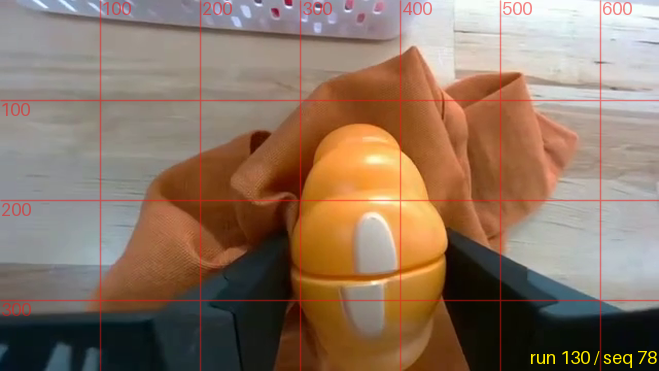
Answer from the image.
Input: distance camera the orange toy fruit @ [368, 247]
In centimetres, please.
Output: Roughly 8 cm.
